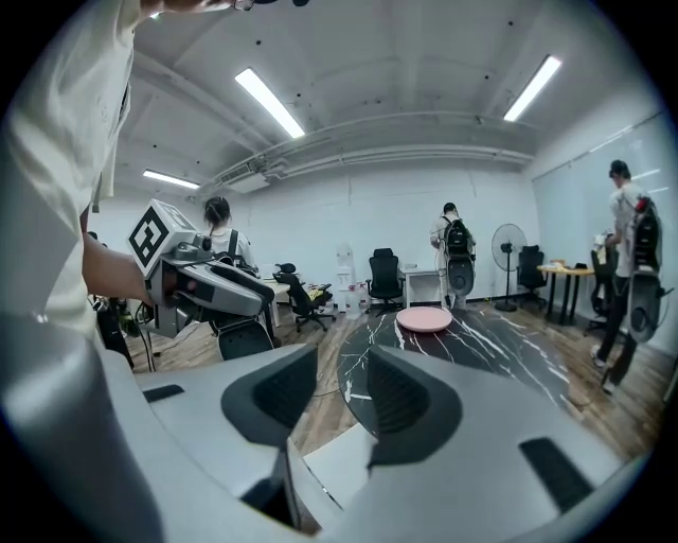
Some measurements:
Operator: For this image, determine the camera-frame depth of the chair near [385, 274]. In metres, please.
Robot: Around 2.711 m.
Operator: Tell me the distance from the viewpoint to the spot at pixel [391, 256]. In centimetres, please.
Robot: The spot at pixel [391, 256] sits about 271.4 cm away.
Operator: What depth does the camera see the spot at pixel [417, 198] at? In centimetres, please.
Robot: Approximately 263.2 cm.
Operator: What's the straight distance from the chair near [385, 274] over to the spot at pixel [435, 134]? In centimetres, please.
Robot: They're about 293.7 cm apart.
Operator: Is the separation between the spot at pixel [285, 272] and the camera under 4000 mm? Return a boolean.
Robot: True
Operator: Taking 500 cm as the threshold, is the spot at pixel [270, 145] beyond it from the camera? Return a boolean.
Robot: False
